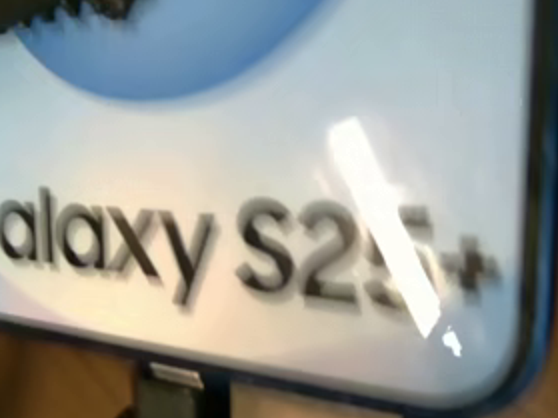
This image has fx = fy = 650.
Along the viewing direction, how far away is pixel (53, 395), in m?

It's 0.363 m away.

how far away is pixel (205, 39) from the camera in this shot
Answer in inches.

Estimated at 2.5 in.

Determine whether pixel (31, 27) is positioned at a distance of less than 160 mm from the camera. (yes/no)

Yes

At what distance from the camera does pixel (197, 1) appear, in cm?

The depth is 6.3 cm.

